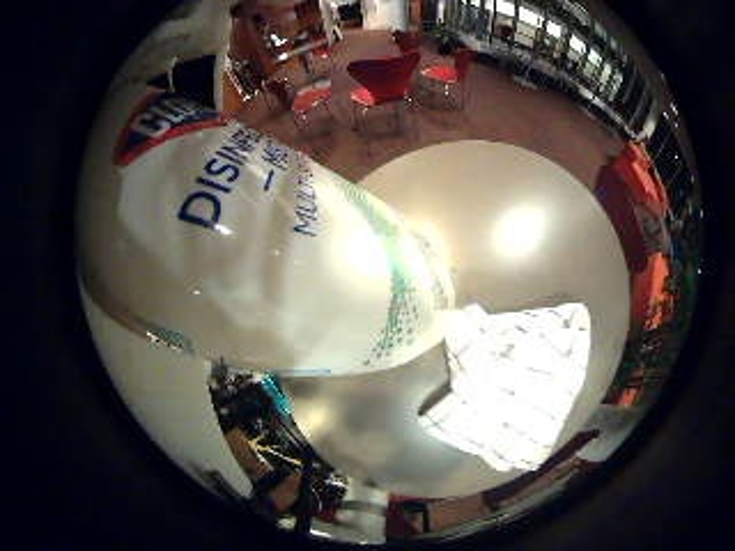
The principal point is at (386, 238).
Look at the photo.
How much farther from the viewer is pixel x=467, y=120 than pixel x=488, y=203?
143.1 cm.
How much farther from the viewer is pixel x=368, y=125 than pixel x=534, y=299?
164.5 cm.
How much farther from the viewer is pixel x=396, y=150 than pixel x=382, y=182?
127.4 cm.
